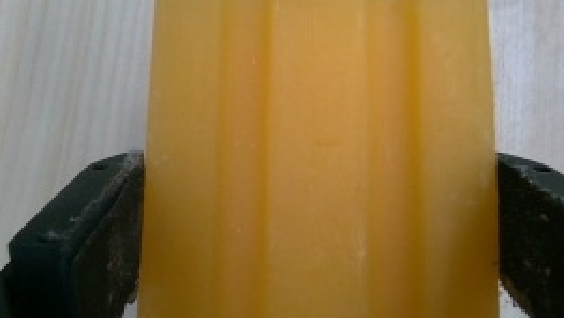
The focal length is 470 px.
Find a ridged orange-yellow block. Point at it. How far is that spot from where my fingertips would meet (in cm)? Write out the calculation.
Where the fingertips would meet: at (312, 181), depth ≈ 11.4 cm
Ridged orange-yellow block: at (318, 273), depth ≈ 7.9 cm
Ahead = object depth - fingertip depth = 7.9 - 11.4 = -3.5 cm
Right of the fingertips ≈ -0.2 cm
Down from the fingertips ≈ 1.3 cm
Straight-line distance = sqrt(ahead^2 + right^2 + down^2) = sqrt((-3.5)^2 + (-0.2)^2 + 1.3^2) = 3.7 cm
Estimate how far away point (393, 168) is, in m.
0.082
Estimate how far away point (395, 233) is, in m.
0.081
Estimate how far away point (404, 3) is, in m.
0.087
